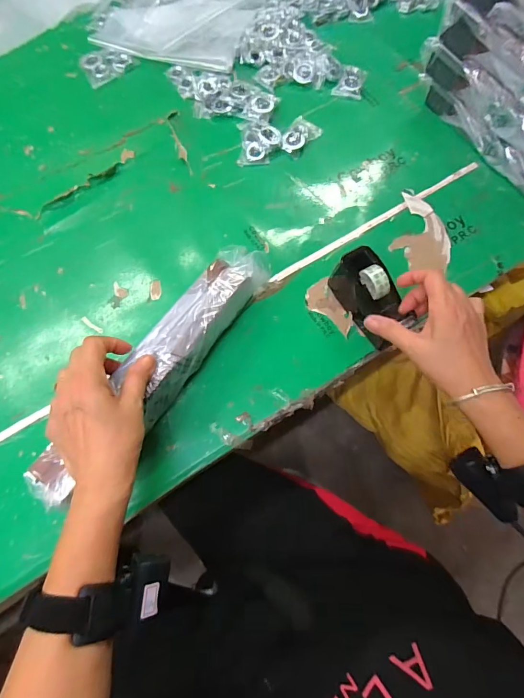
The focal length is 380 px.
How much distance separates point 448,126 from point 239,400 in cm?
52.3

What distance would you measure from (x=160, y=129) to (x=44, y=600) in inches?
23.67

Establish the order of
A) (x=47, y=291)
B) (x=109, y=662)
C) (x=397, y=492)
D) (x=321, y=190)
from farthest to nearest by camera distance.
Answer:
1. (x=397, y=492)
2. (x=321, y=190)
3. (x=47, y=291)
4. (x=109, y=662)

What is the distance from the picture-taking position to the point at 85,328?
48.7 cm

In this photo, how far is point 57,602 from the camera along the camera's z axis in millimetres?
273

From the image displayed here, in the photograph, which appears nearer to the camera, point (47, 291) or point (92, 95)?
point (47, 291)

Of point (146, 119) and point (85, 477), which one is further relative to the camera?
point (146, 119)

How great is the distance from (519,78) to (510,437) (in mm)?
437

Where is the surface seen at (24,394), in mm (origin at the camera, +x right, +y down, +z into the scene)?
(-283, 54, 457)

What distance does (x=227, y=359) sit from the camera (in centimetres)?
46.9

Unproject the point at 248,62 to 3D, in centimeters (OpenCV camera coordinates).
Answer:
(-2.2, -46.7, 62.6)

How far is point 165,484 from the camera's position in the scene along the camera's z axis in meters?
0.426

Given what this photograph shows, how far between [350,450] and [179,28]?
3.172 feet

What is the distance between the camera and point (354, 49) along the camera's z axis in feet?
2.137

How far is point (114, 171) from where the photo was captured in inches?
21.82

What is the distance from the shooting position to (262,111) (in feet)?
1.889

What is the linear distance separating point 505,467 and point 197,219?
1.519 ft

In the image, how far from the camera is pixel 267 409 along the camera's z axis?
0.451 m

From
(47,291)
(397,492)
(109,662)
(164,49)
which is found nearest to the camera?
(109,662)

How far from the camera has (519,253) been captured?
537mm

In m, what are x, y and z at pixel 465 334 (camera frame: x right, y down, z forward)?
(0.195, -0.014, 0.367)

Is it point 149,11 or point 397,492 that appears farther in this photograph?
point 397,492

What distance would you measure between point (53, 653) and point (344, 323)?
40.9 centimetres
